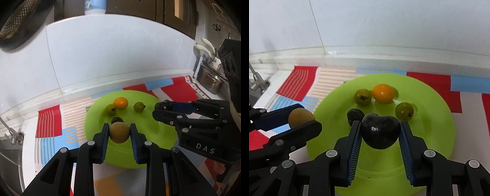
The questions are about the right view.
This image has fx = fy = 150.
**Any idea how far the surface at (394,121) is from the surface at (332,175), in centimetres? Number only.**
6.0

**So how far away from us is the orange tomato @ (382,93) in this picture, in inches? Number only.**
9.5

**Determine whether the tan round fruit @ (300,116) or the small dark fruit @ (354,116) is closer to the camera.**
tan round fruit

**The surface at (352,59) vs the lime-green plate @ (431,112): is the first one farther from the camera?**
yes

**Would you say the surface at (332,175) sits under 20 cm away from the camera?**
yes

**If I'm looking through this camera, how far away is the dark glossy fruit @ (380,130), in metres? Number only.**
0.107

